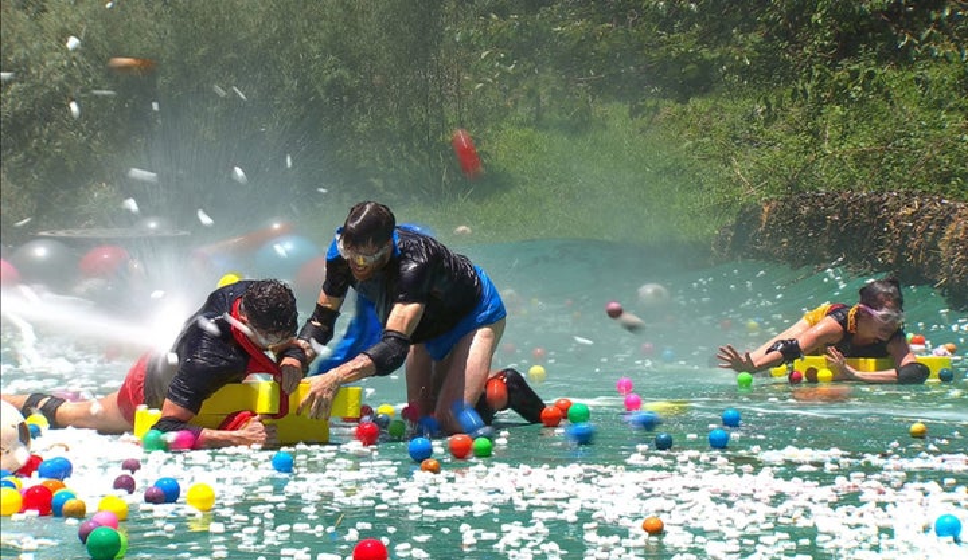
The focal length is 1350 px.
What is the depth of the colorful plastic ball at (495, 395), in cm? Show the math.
Opposite edges: (497, 375), (495, 410)
Physical span: about 23.8 cm
Span in pixels = sqrt((497 - 495)^2 + (410 - 375)^2) = 35 px
Distance = focal length * physical span / span in pixels = 1350 * 23.8 / 35 = 918.0 cm
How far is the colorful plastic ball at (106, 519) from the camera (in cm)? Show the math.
Opposite edges: (91, 518), (119, 524)
Physical span: about 11.6 cm
Span in pixels = sqrt((119 - 91)^2 + (524 - 518)^2) = 29 px
Distance = focal length * physical span / span in pixels = 1350 * 11.6 / 29 = 540.0 cm
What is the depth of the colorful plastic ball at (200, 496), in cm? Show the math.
Opposite edges: (185, 496), (216, 496)
Physical span: about 13.9 cm
Span in pixels = 216 - 185 = 31 px
Distance = focal length * physical span / span in pixels = 1350 * 13.9 / 31 = 605.3 cm
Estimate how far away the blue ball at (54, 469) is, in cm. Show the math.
Opposite edges: (37, 468), (72, 468)
Physical span: about 17.7 cm
Span in pixels = 72 - 37 = 35 px
Distance = focal length * physical span / span in pixels = 1350 * 17.7 / 35 = 682.7 cm
